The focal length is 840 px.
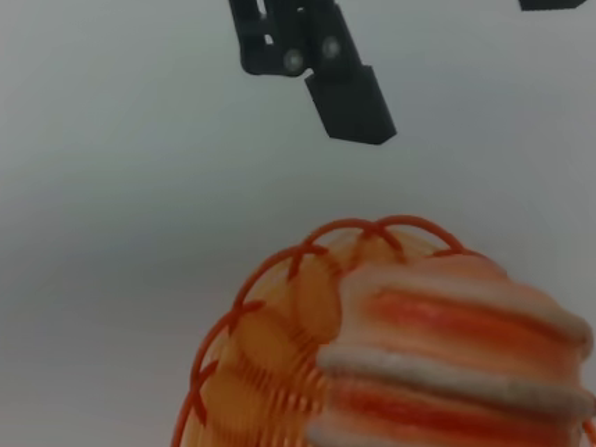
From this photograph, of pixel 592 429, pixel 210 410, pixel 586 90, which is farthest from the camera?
pixel 586 90

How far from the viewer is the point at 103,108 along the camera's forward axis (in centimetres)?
32.9

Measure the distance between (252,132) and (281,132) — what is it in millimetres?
12

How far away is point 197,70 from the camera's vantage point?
34.1 centimetres

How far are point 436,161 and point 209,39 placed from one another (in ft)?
0.348

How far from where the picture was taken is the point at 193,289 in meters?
0.309

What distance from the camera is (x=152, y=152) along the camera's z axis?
0.326 meters

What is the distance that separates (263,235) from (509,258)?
0.096 metres

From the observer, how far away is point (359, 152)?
13.32 inches

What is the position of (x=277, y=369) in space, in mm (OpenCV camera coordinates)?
(-7, 48, 275)

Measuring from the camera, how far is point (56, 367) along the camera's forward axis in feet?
0.954

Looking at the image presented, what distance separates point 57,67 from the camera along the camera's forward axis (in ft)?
1.092

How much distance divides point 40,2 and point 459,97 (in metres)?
0.177

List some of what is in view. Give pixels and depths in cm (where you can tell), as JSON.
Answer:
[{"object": "bread", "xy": [449, 418]}, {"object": "basket", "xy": [246, 399], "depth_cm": 26.7}]

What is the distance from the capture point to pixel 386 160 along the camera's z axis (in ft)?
1.111

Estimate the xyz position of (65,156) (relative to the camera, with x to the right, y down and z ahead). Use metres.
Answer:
(-0.089, -0.026, 0.320)

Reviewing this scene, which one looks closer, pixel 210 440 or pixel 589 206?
pixel 210 440

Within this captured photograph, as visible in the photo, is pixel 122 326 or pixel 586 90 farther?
pixel 586 90
